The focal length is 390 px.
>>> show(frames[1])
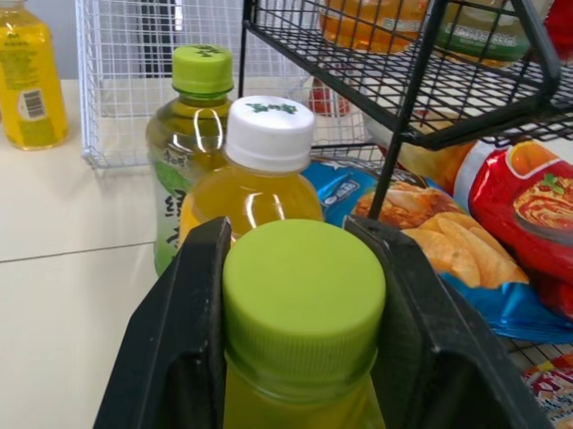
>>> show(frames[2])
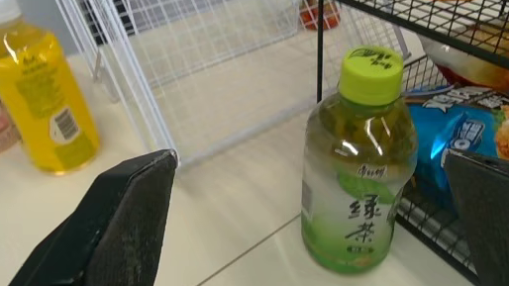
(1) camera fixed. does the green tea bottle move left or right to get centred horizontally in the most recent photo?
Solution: Left.
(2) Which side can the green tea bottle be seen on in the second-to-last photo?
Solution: Left.
